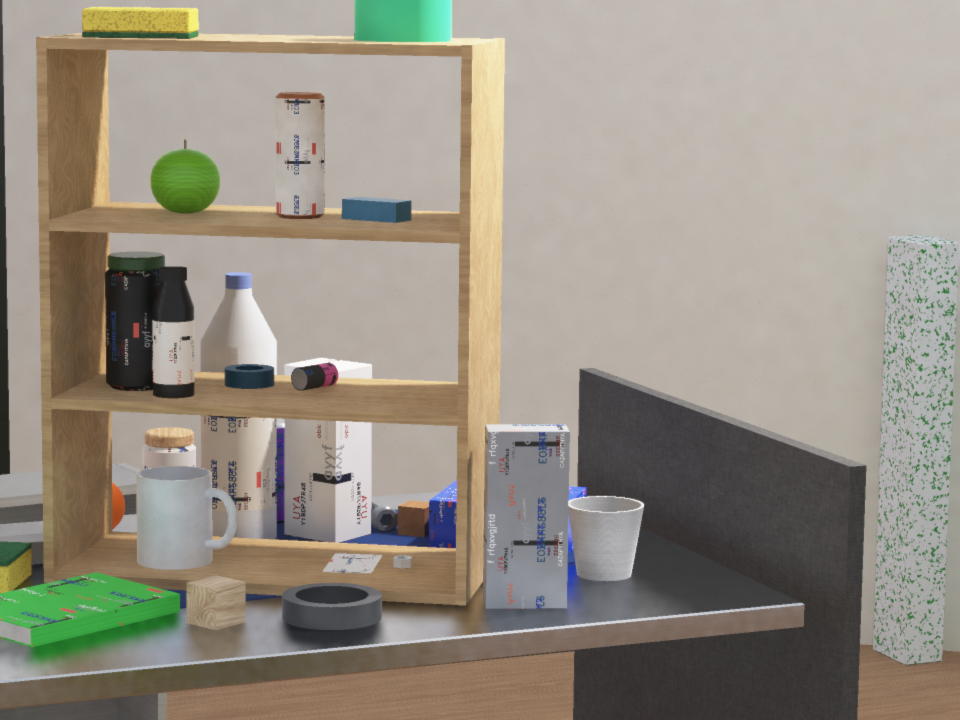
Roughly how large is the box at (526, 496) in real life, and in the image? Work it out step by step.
Physical span ≈ 19.7 cm
Opposite edges: (525, 608), (527, 424)
Span in pixels = sqrt((527 - 525)^2 + (608 - 424)^2) = 184 px
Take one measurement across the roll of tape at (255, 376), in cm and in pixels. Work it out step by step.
Physical span ≈ 5.4 cm
Opposite edges: (225, 376), (274, 376)
Span in pixels = 274 - 225 = 49 px
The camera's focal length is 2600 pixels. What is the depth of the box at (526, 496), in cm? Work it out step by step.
Depth = focal length * physical span / span in pixels = 2600 * 19.7 / 184 = 278.4 cm
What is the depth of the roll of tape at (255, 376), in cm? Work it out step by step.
Depth = focal length * physical span / span in pixels = 2600 * 5.4 / 49 = 286.5 cm
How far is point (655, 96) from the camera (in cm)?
597.0
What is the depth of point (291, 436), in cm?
304.1
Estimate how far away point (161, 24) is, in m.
2.745
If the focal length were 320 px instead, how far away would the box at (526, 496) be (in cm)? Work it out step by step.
Depth = focal length * physical span / span in pixels = 320 * 19.7 / 184 = 34.3 cm
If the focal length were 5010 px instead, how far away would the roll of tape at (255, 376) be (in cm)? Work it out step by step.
Depth = focal length * physical span / span in pixels = 5010 * 5.4 / 49 = 552.1 cm
